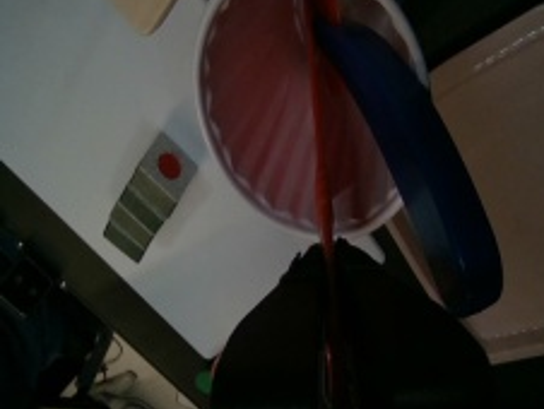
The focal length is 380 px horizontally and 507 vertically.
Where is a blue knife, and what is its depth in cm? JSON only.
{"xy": [408, 140], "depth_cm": 12.7}
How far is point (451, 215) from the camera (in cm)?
11.7
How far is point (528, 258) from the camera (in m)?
0.304
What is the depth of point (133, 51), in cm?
29.2
